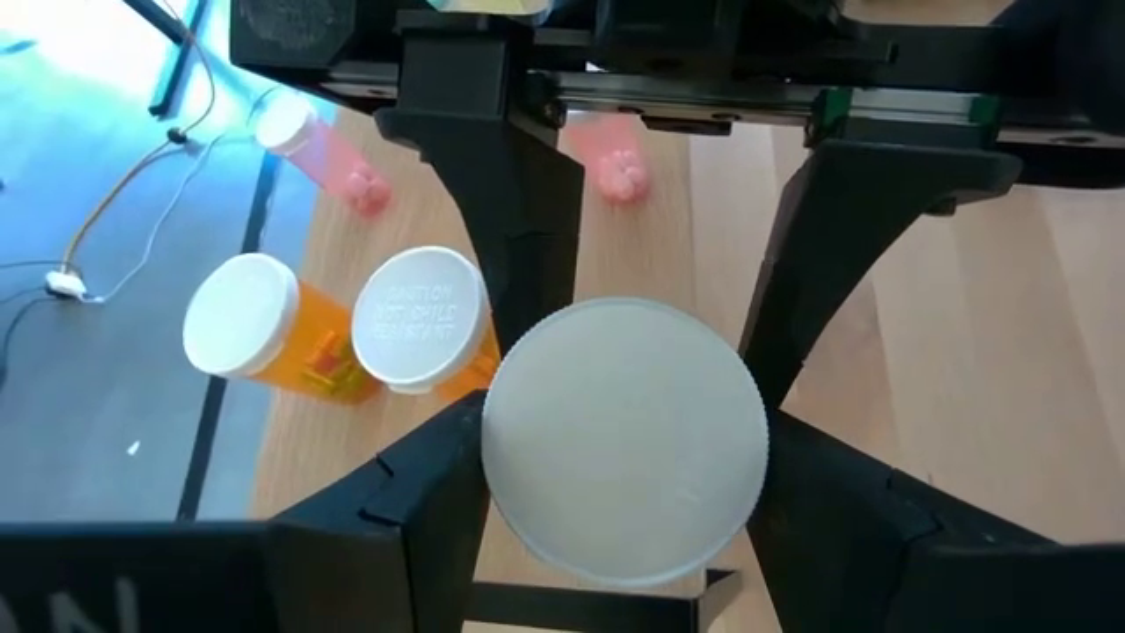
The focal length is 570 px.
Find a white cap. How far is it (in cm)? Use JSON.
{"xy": [626, 433], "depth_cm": 10.1}
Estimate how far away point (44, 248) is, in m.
2.16
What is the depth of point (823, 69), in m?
0.11
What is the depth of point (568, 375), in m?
0.10
